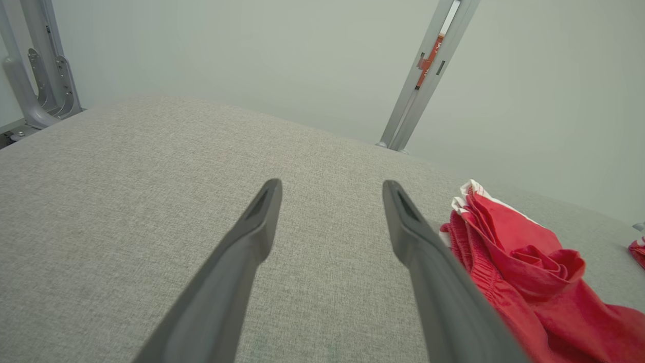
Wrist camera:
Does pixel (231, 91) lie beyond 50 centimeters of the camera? yes
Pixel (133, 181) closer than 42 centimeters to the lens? yes
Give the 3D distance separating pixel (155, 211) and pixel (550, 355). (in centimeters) around 32.6 centimeters
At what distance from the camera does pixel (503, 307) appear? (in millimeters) around 170 millimeters
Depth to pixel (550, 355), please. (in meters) around 0.169 meters
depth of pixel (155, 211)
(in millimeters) around 218 millimeters
